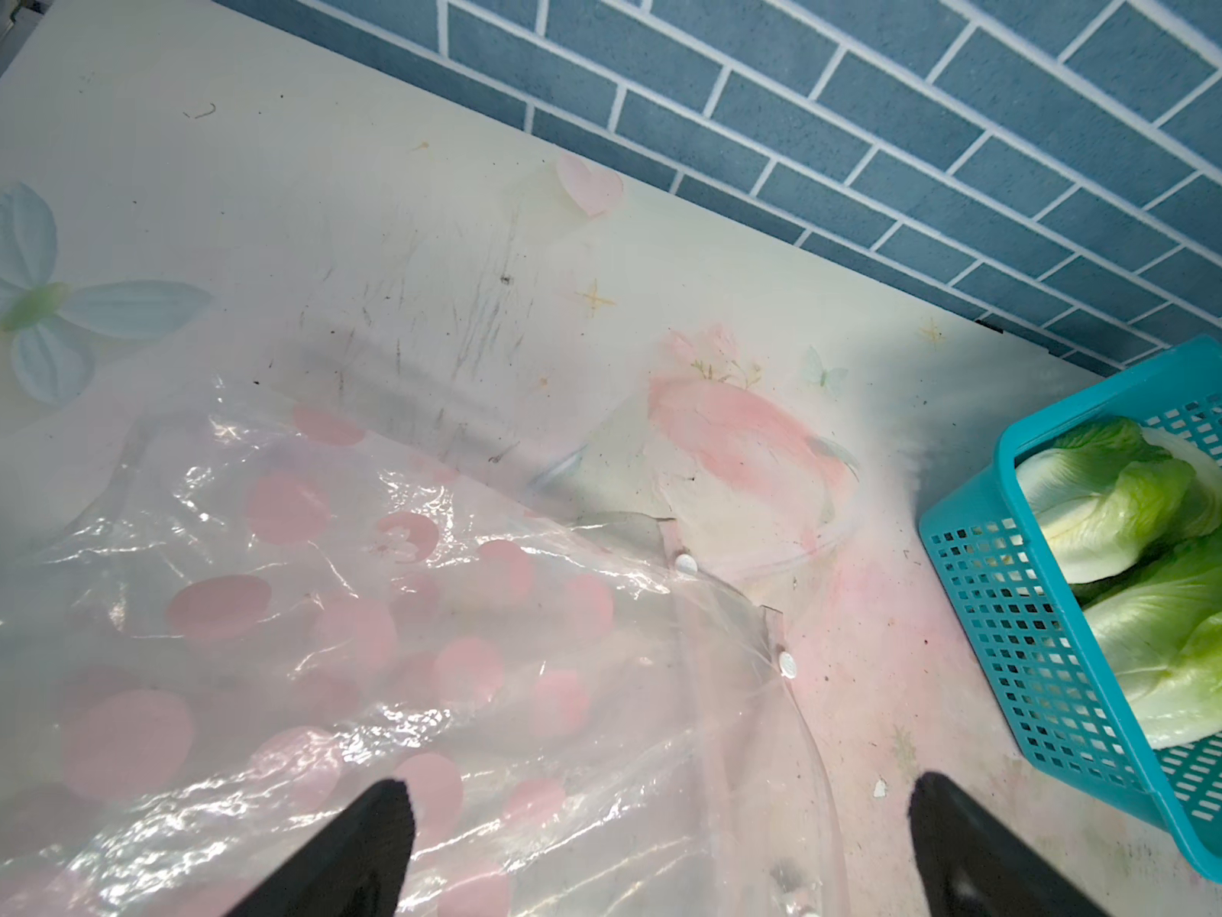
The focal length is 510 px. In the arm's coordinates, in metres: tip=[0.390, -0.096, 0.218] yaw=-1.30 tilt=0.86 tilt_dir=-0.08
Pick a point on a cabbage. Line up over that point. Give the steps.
Cabbage: at (1221, 685)
Going straight down, the gripper lands at: (518, 715)
Offset right in the image ≈ 0.396 m
Offset up in the image ≈ 0.013 m
Image right, in the arm's axes = (cos(yaw), sin(yaw)) = (cos(-1.30), sin(-1.30)) = (0.267, -0.964)
Image up, in the arm's axes = (-sin(yaw), cos(yaw)) = (0.964, 0.267)
Move = offset right × image right + offset up × image up = 0.396 × (0.267, -0.964) + 0.013 × (0.964, 0.267) = (0.118, -0.378) m
Goal = tip + move = (0.390, -0.096) + (0.118, -0.378) = (0.508, -0.474) m
Length of the move = √(0.118² + (-0.378)²) = 0.396 m
Lined up before the move (within 0.02 m)? 0.396 ≥ 0.02, so no
